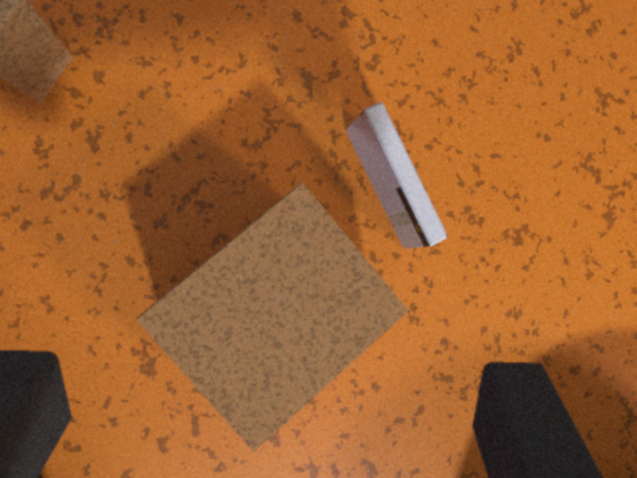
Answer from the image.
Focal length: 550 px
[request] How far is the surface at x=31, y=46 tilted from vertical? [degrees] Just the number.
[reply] 0
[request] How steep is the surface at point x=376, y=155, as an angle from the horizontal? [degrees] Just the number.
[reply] 90
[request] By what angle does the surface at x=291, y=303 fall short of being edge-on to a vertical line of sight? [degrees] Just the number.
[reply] 90
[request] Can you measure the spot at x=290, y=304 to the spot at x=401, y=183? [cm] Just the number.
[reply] 6
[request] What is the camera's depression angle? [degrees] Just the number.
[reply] 81
